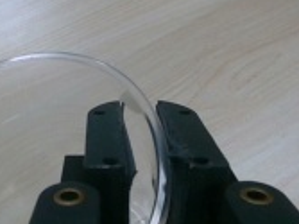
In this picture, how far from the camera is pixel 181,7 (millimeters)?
245mm

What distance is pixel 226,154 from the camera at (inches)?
7.5in

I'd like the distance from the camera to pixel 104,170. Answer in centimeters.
7.7cm

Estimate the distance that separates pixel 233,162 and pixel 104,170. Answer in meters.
0.121m

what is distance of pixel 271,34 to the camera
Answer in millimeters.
230mm

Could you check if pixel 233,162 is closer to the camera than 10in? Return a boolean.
true

